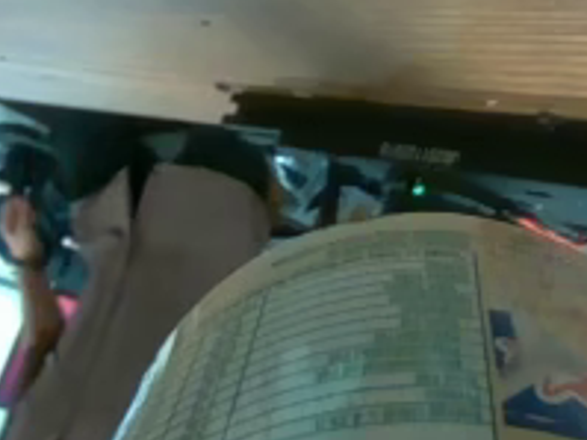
From where the camera stands, is the point at column 479, row 332 or the point at column 585, row 184 closer? the point at column 479, row 332
Who is nearer to the camera, the point at column 556, row 110 or the point at column 243, row 95? the point at column 556, row 110
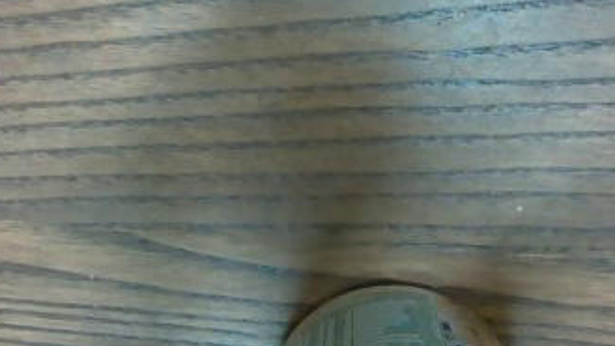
From where the camera stands, is the point at column 382, row 169 or the point at column 384, row 322 closer? the point at column 384, row 322
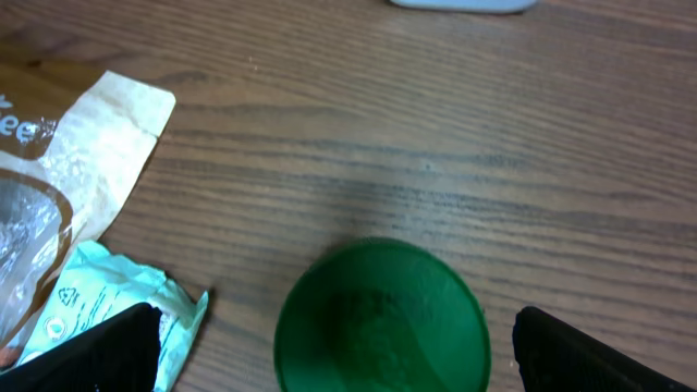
From where the camera stands, is the point at column 121, row 344 or the point at column 34, row 134 closer? the point at column 121, row 344
